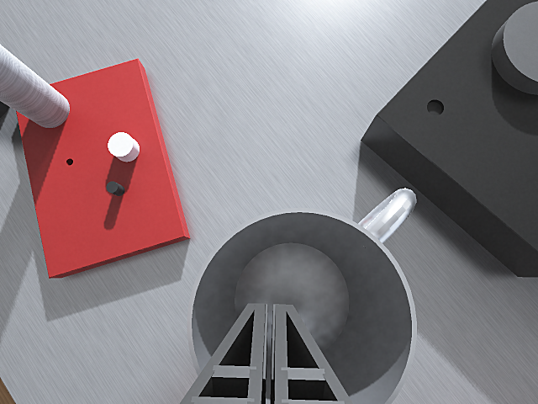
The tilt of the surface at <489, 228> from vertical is 0 degrees.
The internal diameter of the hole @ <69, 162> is 0.5 centimetres.
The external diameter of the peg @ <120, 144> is 1.6 centimetres.
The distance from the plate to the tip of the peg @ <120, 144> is 1.2 centimetres.
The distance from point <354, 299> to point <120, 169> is 16.9 centimetres.
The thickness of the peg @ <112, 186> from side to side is 0.7 centimetres.
